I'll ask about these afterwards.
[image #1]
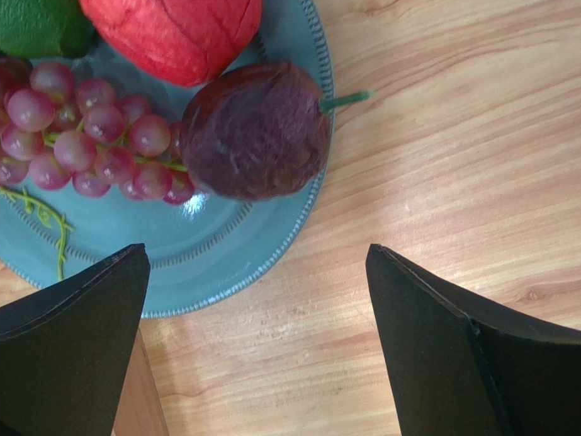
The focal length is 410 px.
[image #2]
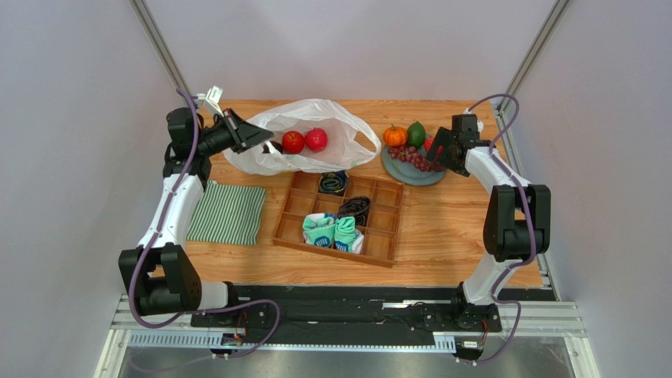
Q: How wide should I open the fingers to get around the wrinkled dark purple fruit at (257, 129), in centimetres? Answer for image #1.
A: 5.7
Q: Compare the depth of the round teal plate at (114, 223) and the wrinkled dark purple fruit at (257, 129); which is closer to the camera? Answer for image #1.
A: wrinkled dark purple fruit
